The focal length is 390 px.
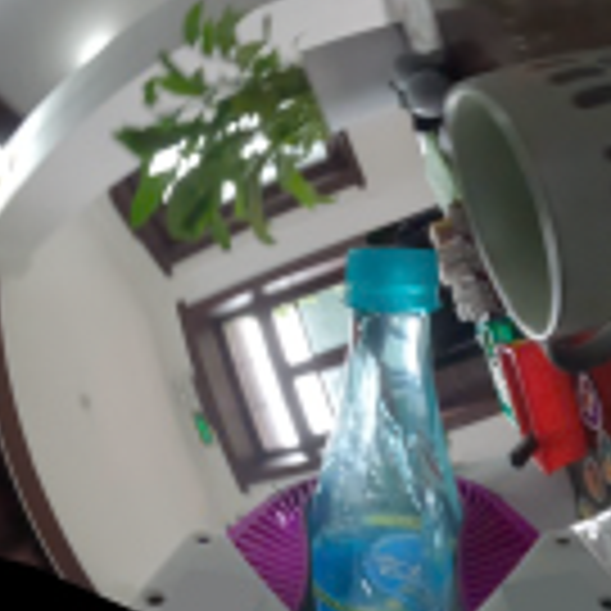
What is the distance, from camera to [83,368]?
2694 mm

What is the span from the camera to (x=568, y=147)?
0.080 meters

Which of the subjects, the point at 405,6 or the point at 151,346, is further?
the point at 151,346

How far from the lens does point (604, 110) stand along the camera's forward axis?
7.5cm

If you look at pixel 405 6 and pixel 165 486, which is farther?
pixel 165 486

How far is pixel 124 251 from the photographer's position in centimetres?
363.3

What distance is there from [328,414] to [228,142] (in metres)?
3.421

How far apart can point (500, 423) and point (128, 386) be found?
329.7 centimetres

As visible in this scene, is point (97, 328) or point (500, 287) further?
point (97, 328)

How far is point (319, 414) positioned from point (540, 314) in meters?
3.791

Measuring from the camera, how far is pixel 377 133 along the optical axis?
3.342 metres

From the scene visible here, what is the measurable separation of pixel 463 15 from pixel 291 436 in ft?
12.823

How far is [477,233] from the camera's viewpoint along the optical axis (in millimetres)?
166

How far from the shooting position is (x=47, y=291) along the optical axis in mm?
2519

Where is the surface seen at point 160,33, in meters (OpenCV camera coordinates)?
(-0.577, -0.956, 1.080)

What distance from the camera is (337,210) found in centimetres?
345.0

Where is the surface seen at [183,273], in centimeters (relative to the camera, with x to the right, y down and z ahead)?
(-122.2, -31.3, 378.1)
